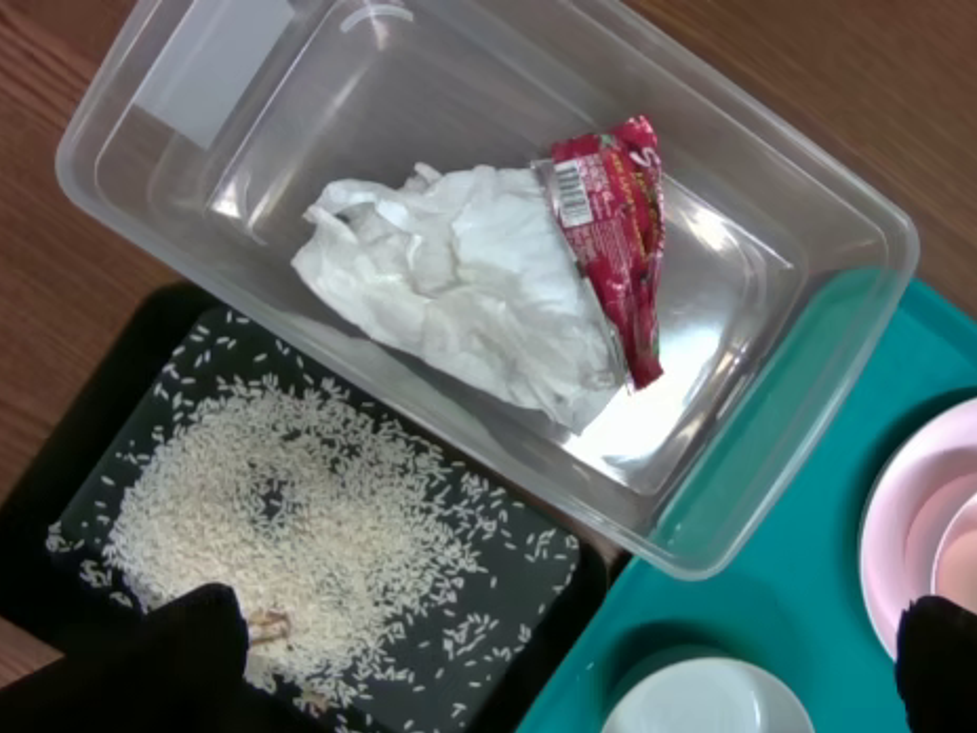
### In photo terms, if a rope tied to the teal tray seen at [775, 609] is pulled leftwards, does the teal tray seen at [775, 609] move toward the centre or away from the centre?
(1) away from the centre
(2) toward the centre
(2)

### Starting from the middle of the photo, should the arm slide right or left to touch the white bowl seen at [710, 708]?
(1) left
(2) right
(2)

